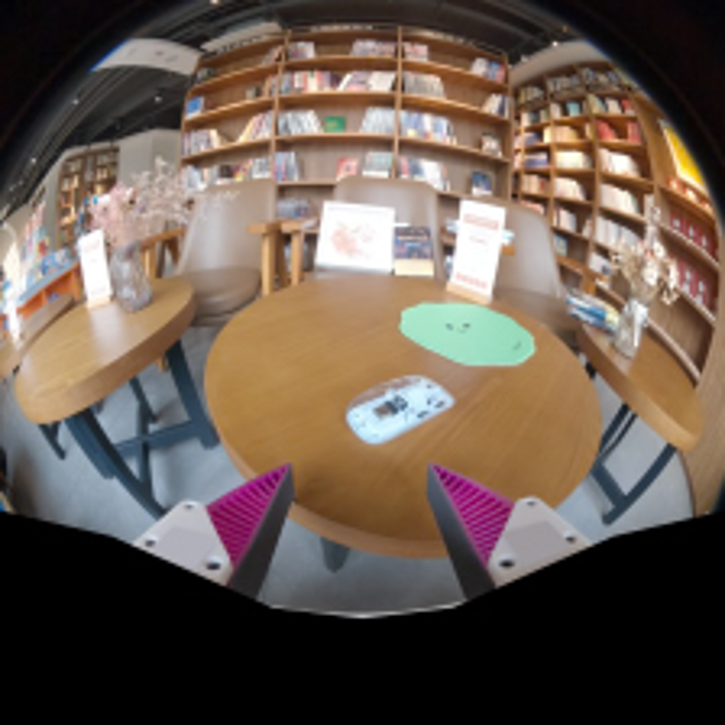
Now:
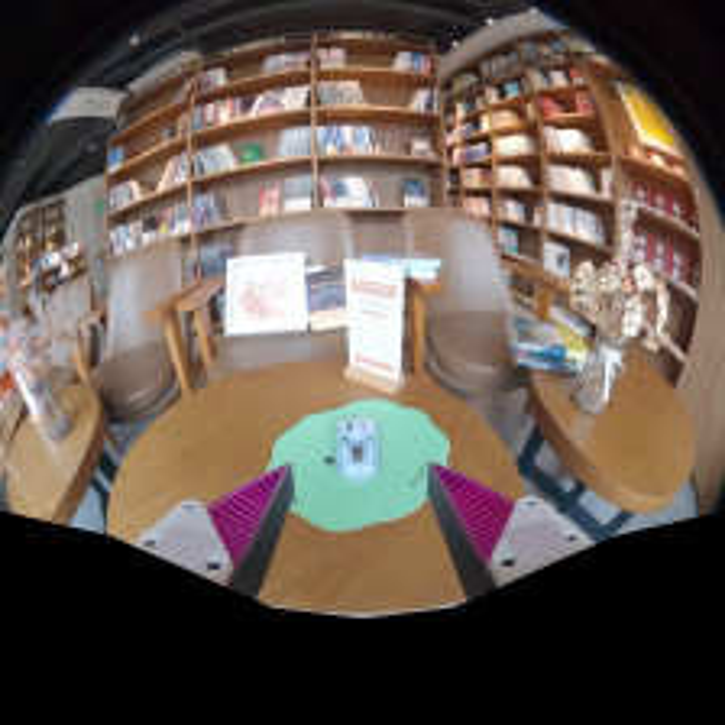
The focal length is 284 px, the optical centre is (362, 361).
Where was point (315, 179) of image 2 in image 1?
[395, 157]
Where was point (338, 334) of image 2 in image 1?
[417, 280]
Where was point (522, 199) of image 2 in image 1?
[575, 210]
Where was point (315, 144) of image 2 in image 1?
[398, 125]
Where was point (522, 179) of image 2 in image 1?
[577, 192]
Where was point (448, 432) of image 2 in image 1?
[532, 332]
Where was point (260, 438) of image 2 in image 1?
[387, 309]
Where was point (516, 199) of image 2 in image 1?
[569, 209]
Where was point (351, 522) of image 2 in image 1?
[475, 360]
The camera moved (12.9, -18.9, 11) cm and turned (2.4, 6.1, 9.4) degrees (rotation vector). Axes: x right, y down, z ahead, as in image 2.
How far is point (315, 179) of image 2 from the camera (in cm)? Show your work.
Match in image 1: (395, 157)
Lens distortion: too large to triangulate
Estimated depth ≈ 154.5 cm
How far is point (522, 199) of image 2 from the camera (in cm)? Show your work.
Match in image 1: (575, 210)
Lens distortion: too large to triangulate
Estimated depth ≈ 225.1 cm
